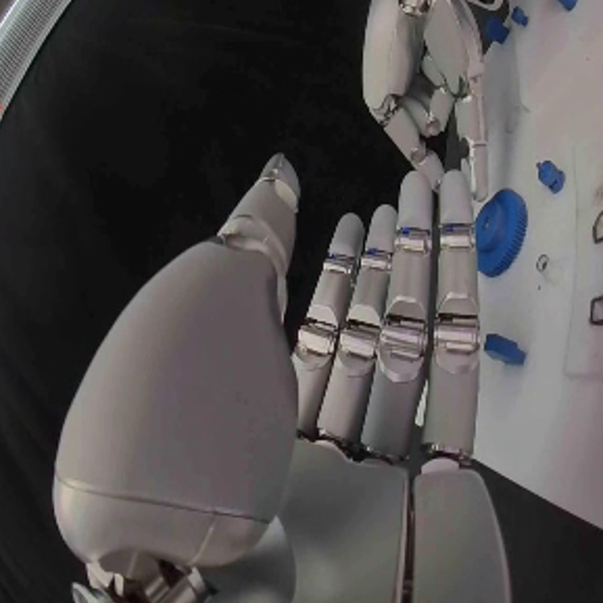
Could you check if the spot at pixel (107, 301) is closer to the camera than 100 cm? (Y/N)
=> Y
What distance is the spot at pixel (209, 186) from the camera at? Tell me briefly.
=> Somewhere near 65.7 cm.
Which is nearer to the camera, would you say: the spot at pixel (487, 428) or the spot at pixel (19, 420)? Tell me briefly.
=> The nearer one is the spot at pixel (487, 428).
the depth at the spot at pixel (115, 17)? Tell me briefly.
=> 66.9 cm.
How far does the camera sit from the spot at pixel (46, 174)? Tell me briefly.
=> About 61.5 cm from the camera.
